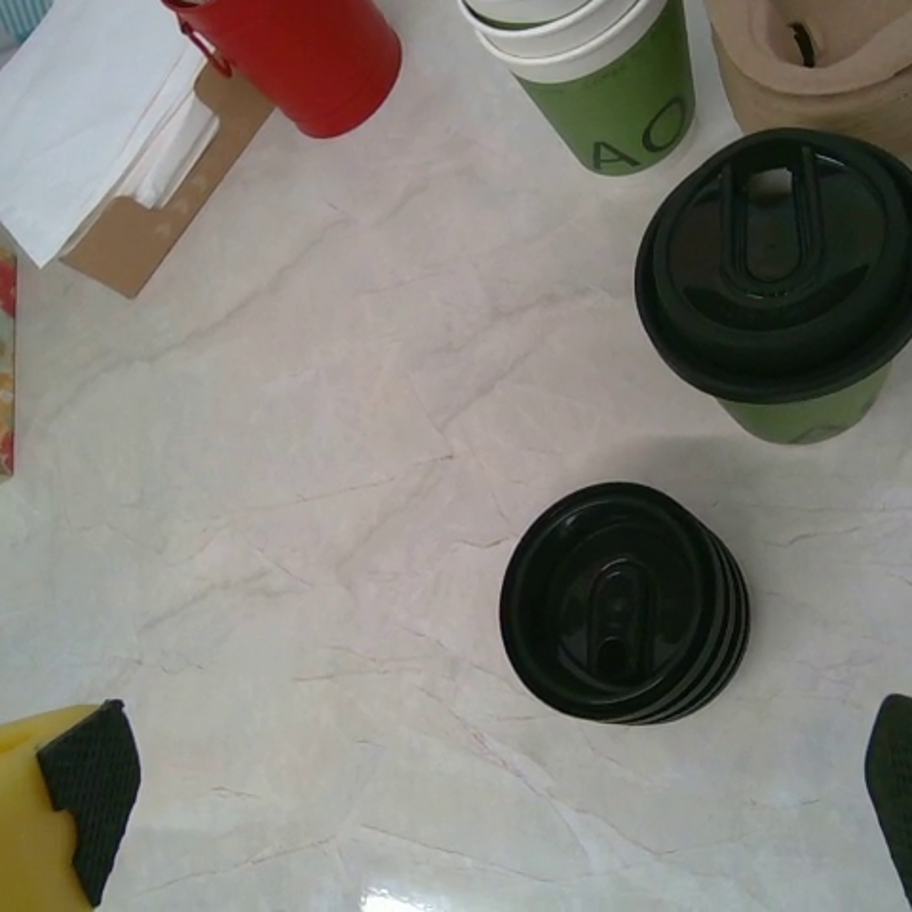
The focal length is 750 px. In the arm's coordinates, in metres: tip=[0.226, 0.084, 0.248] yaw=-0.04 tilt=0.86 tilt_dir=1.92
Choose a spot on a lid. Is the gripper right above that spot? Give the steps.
Lid: at (787, 265)
Where the gripper would land: (737, 714)
Offset right in the picture ≈ 0.043 m
Offset up in the picture ≈ 0.127 m
Picture right, in the arm's axes = (cos(yaw), sin(yaw)) = (cos(-0.04), sin(-0.04)) = (0.999, -0.040)
Picture up, in the arm's axes = (-sin(yaw), cos(yaw)) = (0.040, 0.999)
Move = offset right * picture right + offset up * picture up = 0.043 * (0.999, -0.040) + 0.127 * (0.040, 0.999) = (0.048, 0.125) m
Target = tip + move = (0.226, 0.084) + (0.048, 0.125) = (0.274, 0.209) m
Length of the move = sqrt(0.048^2 + 0.125^2) = 0.134 m
Lined up (within 0.02 m)? 0.134 >= 0.02, so no
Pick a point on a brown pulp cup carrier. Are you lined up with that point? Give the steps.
Brown pulp cup carrier: at (897, 75)
Where the gripper would land: (737, 714)
Offset right in the picture ≈ 0.085 m
Offset up in the picture ≈ 0.201 m
Picture right, in the arm's axes = (cos(yaw), sin(yaw)) = (cos(-0.04), sin(-0.04)) = (0.999, -0.040)
Picture up, in the arm's axes = (-sin(yaw), cos(yaw)) = (0.040, 0.999)
Move = offset right * picture right + offset up * picture up = 0.085 * (0.999, -0.040) + 0.201 * (0.040, 0.999) = (0.093, 0.197) m
Target = tip + move = (0.226, 0.084) + (0.093, 0.197) = (0.319, 0.281) m
Length of the move = sqrt(0.093^2 + 0.197^2) = 0.218 m
Lined up (within 0.02 m)? 0.218 >= 0.02, so no
